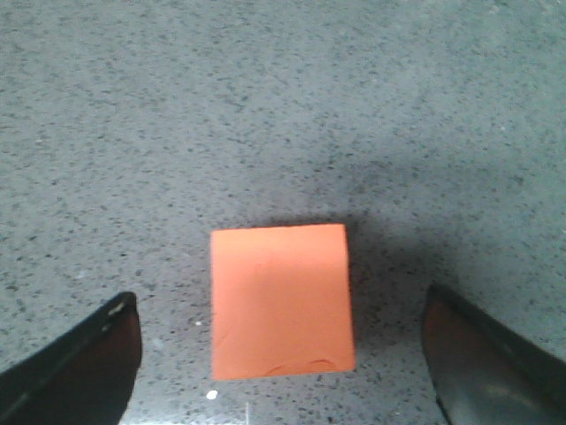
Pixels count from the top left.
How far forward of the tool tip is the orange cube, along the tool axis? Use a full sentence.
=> Along where the gripper points, the separation between its tips and the orange cube is 57 mm.
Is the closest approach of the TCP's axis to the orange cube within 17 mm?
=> Nope.
